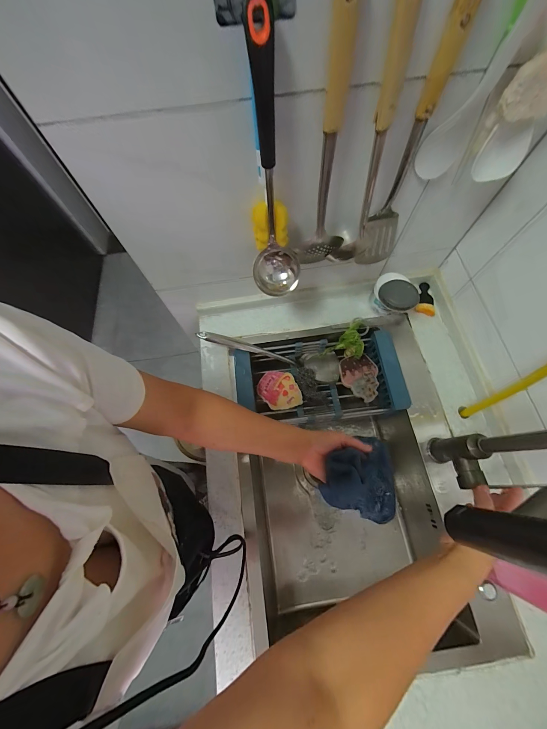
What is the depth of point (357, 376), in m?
0.652
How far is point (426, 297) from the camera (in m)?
0.660
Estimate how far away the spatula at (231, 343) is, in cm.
65.5
